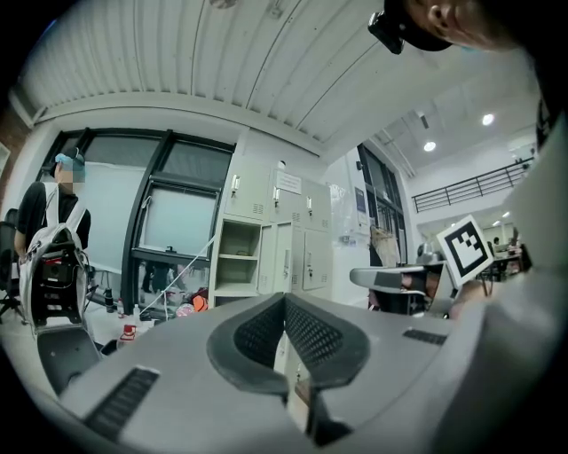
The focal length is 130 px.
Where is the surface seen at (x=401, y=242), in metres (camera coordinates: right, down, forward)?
(4.063, 0.549, 3.704)

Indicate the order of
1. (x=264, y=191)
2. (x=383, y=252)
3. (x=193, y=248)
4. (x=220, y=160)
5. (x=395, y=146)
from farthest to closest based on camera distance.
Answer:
(x=395, y=146), (x=383, y=252), (x=220, y=160), (x=193, y=248), (x=264, y=191)

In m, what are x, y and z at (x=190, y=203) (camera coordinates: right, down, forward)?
(-1.045, -0.261, 1.338)

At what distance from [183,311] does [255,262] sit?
2.694 ft

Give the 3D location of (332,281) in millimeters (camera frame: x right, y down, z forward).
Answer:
(419, 467, 1052)

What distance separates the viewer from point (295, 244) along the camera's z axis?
3.108 feet

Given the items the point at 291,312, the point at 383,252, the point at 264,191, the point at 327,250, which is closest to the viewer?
the point at 291,312

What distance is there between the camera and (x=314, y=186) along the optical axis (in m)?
1.142

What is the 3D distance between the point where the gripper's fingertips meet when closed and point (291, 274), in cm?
56.3

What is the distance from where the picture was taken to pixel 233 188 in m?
0.818

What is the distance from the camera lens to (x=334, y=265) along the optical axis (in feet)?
3.564

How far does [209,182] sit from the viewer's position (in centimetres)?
140.0

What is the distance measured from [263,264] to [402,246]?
514.2cm

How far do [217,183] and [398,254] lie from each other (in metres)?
3.633

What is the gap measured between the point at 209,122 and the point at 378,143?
5.182m

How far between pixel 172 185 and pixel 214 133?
85.4 cm

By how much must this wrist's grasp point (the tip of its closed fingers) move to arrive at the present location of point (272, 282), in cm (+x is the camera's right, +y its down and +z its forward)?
(-6.2, 25.4, 59.3)

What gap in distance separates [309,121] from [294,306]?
2137mm

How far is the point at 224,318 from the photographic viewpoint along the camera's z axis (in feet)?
0.217

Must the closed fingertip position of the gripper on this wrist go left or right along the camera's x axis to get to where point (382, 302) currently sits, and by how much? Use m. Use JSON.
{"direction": "right", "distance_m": 0.151}

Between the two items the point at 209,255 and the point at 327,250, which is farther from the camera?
the point at 209,255

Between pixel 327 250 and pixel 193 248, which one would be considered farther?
pixel 193 248

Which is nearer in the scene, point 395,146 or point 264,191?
point 264,191

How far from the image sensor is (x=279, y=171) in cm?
100.1

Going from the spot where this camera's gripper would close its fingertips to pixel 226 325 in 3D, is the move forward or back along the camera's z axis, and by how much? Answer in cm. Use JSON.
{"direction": "back", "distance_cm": 5.1}

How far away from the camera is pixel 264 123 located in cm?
148.1

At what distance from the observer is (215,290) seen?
66.9cm
